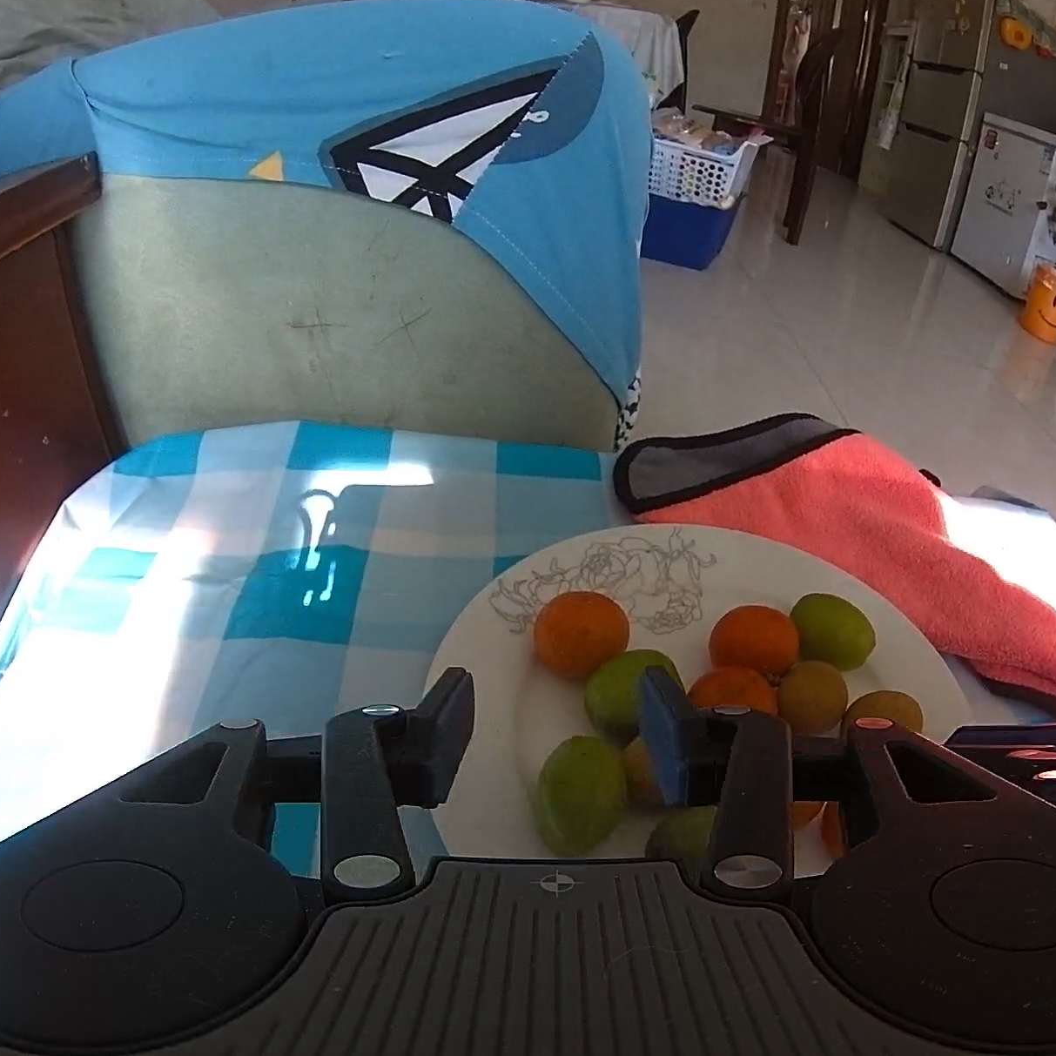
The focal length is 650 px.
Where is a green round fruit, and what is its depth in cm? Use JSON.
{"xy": [613, 688], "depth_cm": 20.3}
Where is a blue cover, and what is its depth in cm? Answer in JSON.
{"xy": [502, 118], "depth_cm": 25.2}
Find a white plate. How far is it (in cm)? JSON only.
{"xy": [676, 578], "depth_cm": 27.3}
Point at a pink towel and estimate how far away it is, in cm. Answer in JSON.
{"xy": [807, 484], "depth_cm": 31.0}
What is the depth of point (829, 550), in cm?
29.1
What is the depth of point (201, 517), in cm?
29.6
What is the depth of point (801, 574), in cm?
27.4
